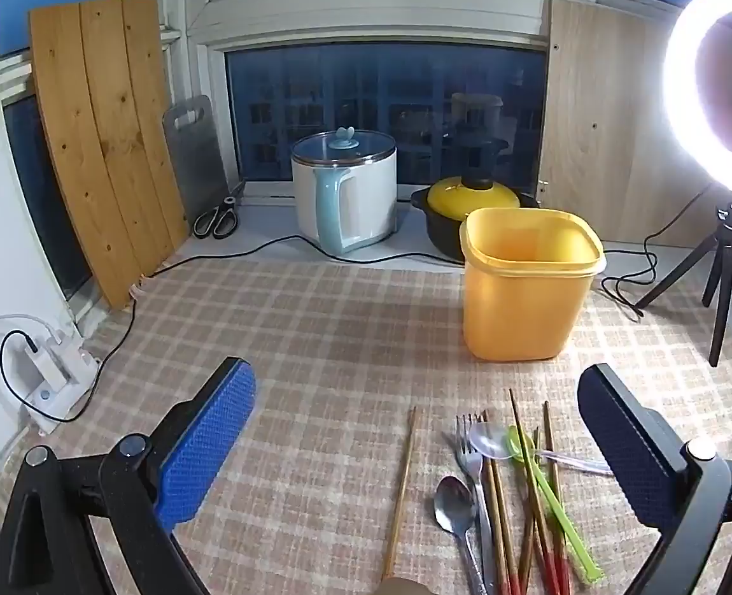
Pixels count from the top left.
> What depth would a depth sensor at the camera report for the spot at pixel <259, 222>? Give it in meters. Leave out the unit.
0.709
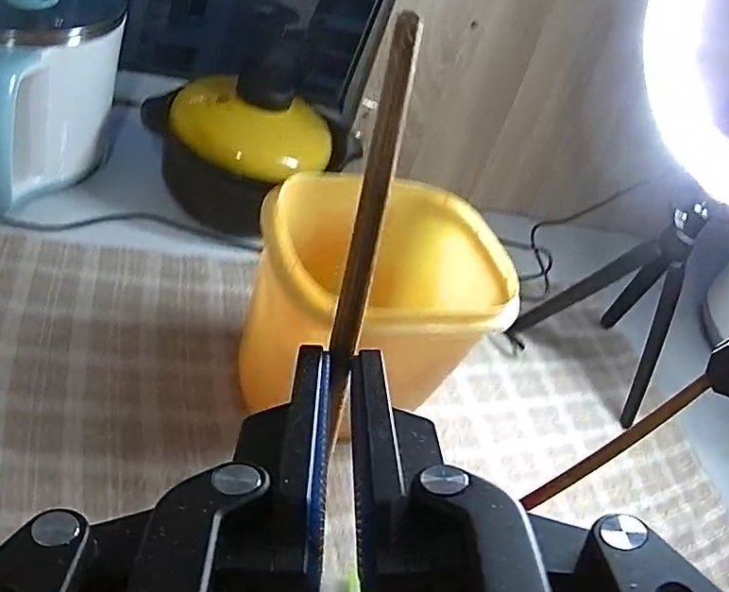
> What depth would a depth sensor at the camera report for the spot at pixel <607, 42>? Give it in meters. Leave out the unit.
0.580
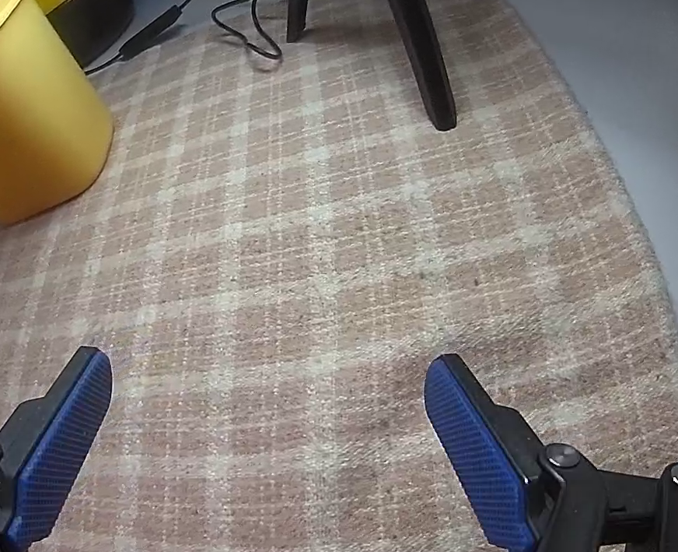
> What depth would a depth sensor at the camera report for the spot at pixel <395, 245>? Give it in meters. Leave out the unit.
0.216
